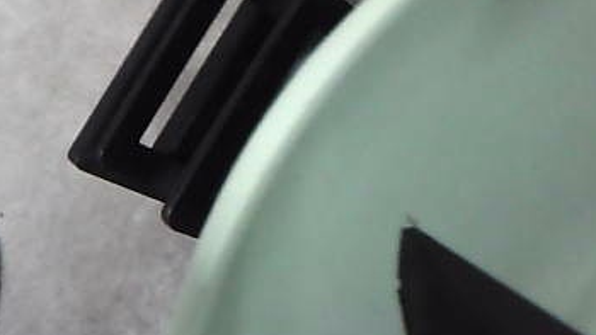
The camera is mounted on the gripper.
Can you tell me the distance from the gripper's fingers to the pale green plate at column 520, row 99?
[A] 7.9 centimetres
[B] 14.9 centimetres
[A] 7.9 centimetres
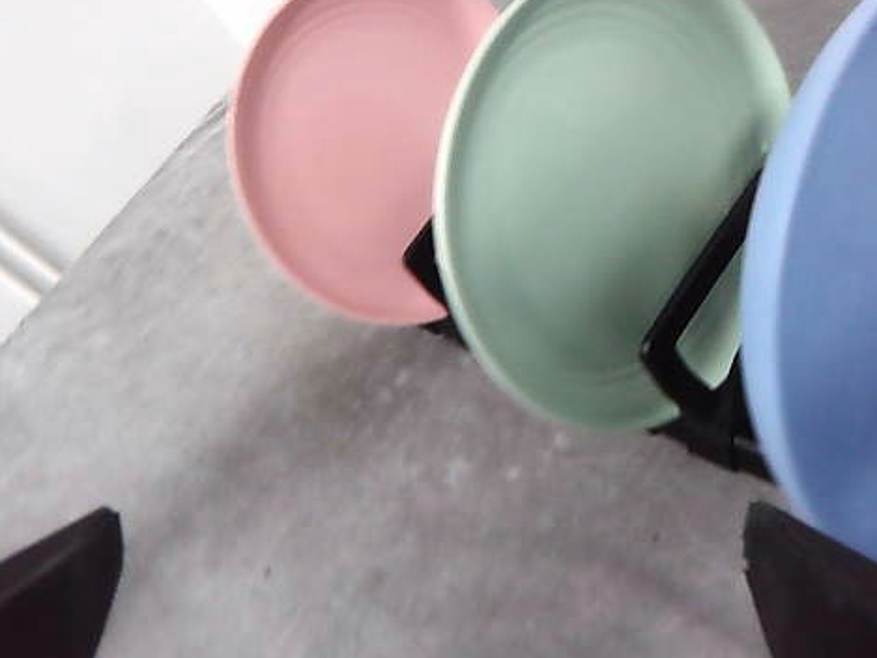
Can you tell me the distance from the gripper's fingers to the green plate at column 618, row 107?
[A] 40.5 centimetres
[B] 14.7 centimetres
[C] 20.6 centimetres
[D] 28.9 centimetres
[D] 28.9 centimetres
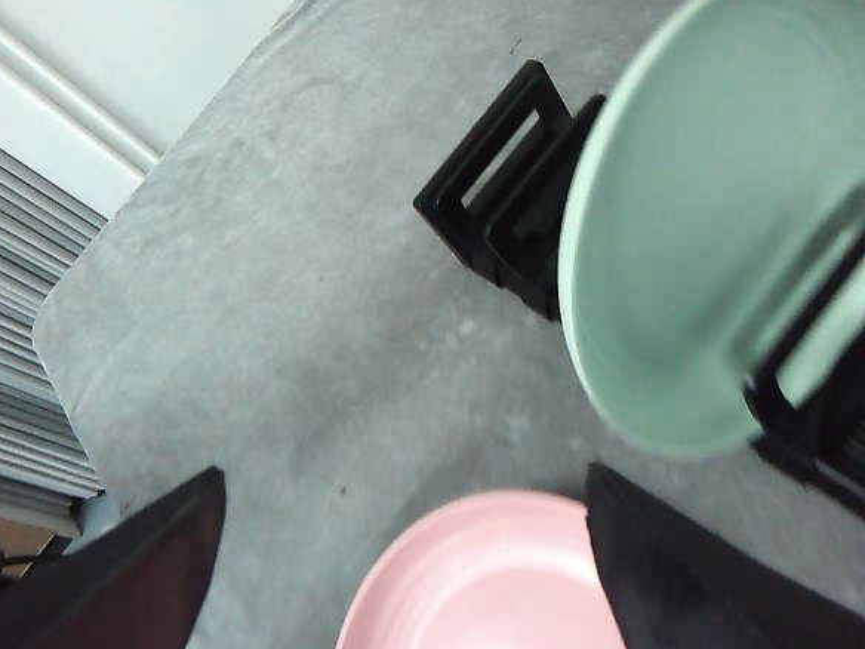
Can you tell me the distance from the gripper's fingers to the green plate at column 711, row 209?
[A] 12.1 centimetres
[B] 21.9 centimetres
[B] 21.9 centimetres
